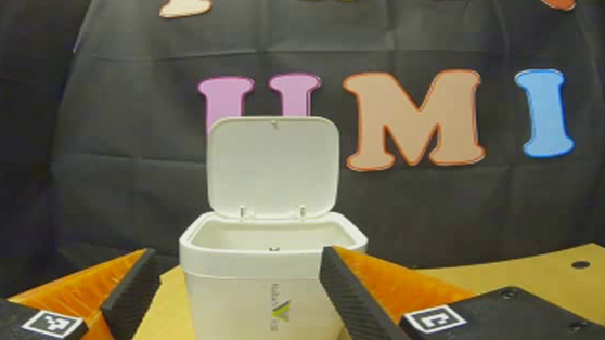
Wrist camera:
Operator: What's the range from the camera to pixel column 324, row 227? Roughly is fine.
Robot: About 52 cm from the camera.
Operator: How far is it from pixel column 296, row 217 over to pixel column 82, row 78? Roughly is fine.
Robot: About 83 cm apart.
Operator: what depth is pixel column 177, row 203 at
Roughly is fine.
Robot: 86 cm or so.
